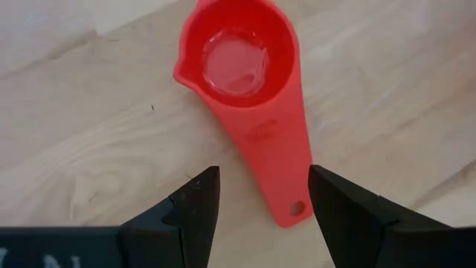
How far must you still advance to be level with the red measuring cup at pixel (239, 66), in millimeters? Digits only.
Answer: 52
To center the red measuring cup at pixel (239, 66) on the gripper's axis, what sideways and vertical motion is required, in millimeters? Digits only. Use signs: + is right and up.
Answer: [-11, 45]
